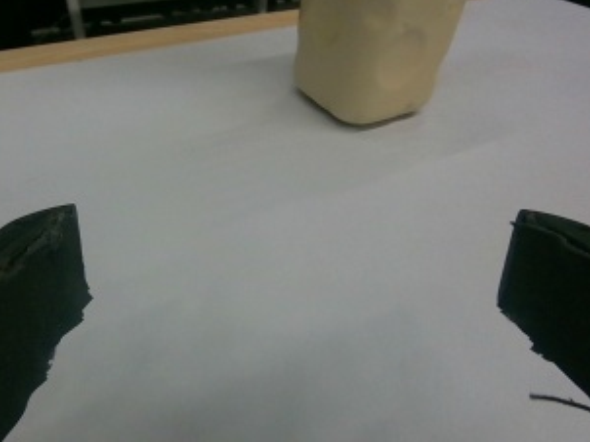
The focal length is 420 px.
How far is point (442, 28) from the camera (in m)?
0.260
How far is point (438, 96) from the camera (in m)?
0.339
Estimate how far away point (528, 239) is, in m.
0.081
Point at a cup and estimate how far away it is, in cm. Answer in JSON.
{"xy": [376, 42], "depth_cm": 24.8}
